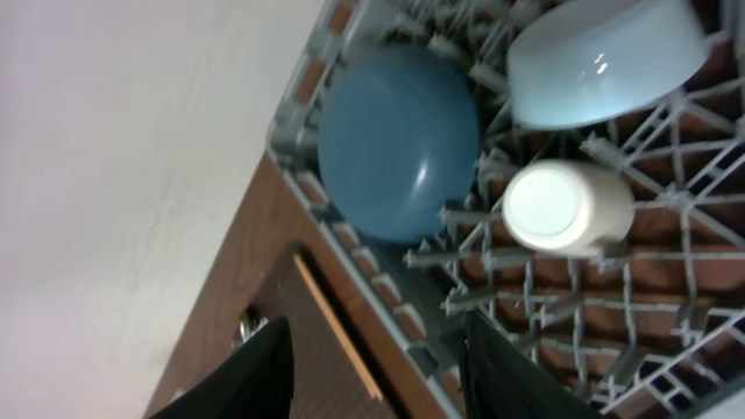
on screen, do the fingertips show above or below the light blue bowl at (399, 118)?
Below.
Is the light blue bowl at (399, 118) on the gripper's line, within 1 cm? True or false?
False.
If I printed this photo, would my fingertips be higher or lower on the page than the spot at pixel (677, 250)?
Lower.
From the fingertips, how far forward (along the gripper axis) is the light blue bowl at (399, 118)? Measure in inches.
9.8 in.
